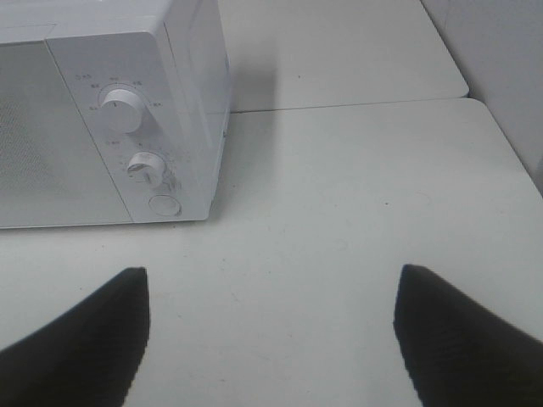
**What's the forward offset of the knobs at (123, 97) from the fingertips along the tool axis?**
28.1 cm

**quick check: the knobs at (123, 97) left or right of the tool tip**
Left

